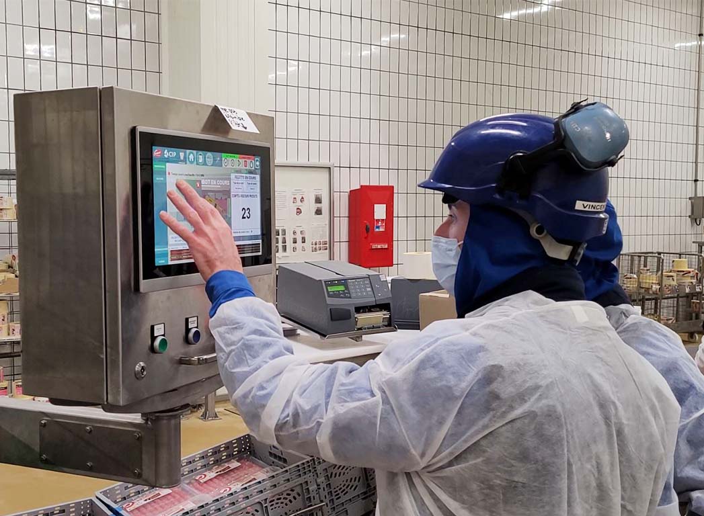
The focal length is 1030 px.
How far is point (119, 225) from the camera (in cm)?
165.8
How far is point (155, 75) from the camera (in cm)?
414.4
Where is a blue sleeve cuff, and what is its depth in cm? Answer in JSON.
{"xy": [226, 288], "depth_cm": 169.4}
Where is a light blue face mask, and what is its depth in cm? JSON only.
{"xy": [446, 261], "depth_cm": 179.1}
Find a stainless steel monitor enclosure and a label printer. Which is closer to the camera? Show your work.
Stainless steel monitor enclosure: at (105, 247), depth ≈ 166.5 cm
Label printer: at (335, 299), depth ≈ 295.6 cm
Compare the depths: 166.5 < 295.6
Answer: stainless steel monitor enclosure
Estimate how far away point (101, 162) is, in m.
1.659
